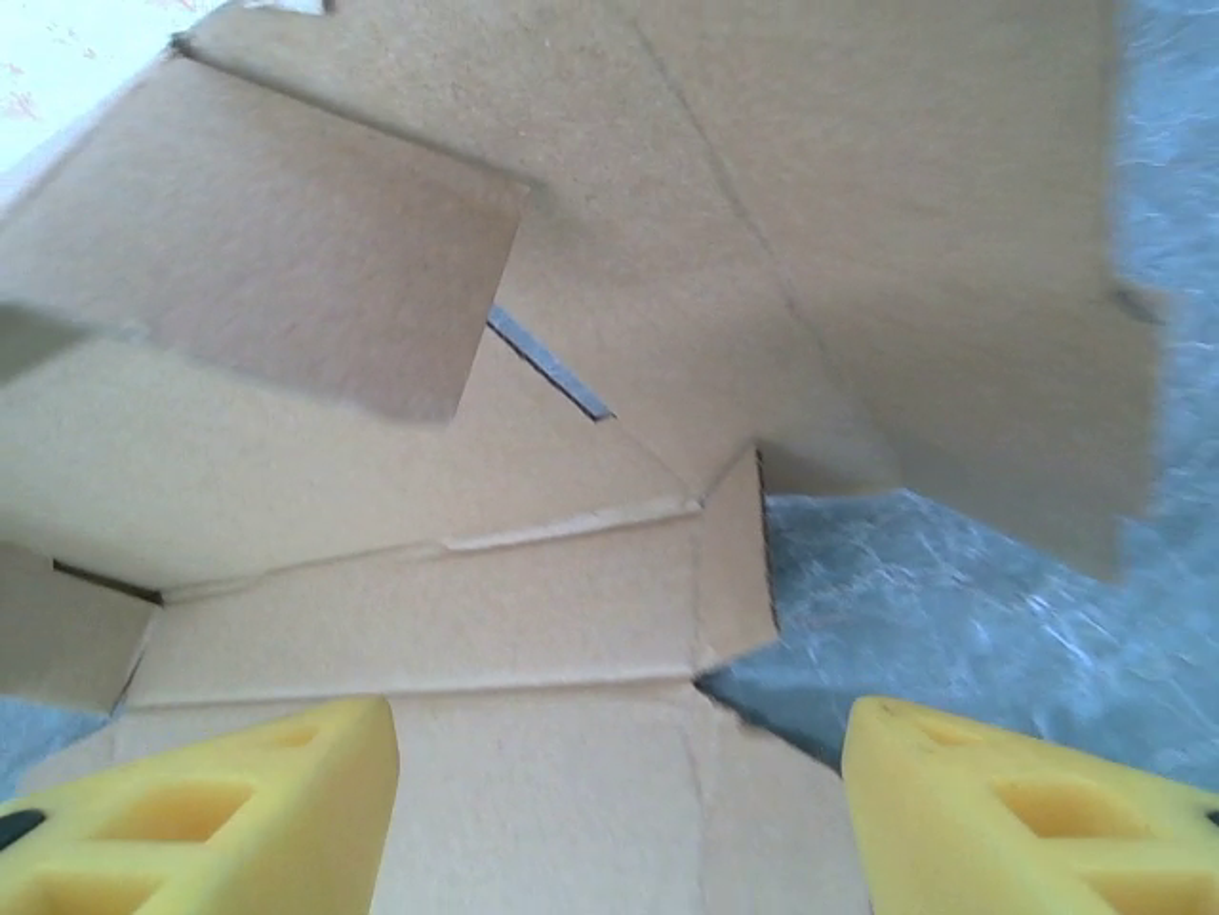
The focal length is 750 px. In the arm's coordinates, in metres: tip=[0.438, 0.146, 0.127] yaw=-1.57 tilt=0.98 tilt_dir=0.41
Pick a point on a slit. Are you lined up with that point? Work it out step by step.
Slit: at (555, 365)
Going straight down, the gripper lands at: (848, 755)
Gap right in the image ≈ -0.032 m
Gap up in the image ≈ 0.075 m
Image right, in the arm's axes = (cos(yaw), sin(yaw)) = (cos(-1.57), sin(-1.57)) = (0.001, -1.000)
Image up, in the arm's axes = (-sin(yaw), cos(yaw)) = (1.000, 0.001)
Move = gap right * image right + gap up * image up = -0.032 * (0.001, -1.000) + 0.075 * (1.000, 0.001) = (0.075, 0.032) m
Target = tip + move = (0.438, 0.146) + (0.075, 0.032) = (0.513, 0.178) m
Length of the move = sqrt(0.075^2 + 0.032^2) = 0.082 m
Lined up (within 0.02 m)? 0.082 >= 0.02, so no
